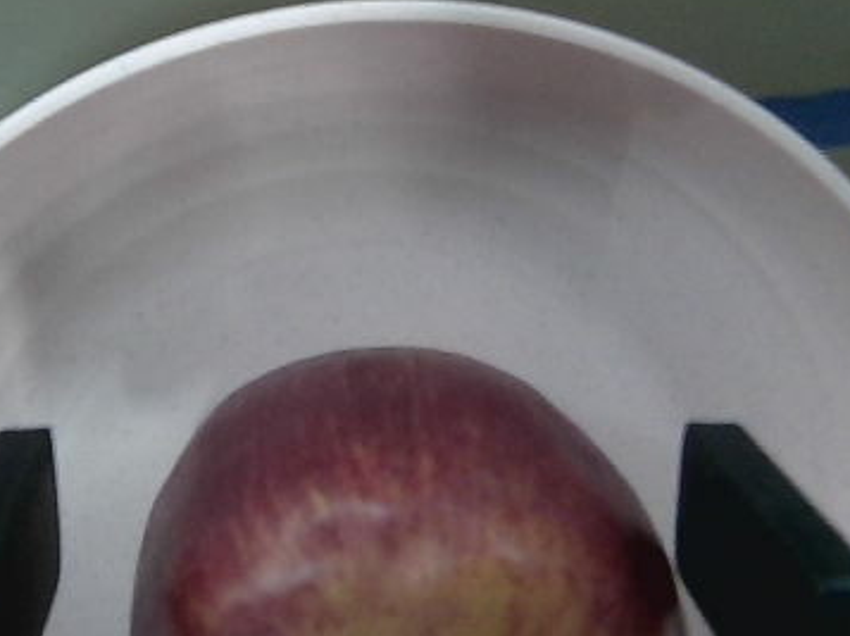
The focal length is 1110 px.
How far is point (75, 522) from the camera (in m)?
0.188
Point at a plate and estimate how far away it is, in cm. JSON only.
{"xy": [513, 186], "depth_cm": 17.9}
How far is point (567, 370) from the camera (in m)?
0.191
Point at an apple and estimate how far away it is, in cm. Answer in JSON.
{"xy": [401, 572], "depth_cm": 12.7}
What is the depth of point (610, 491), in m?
0.142
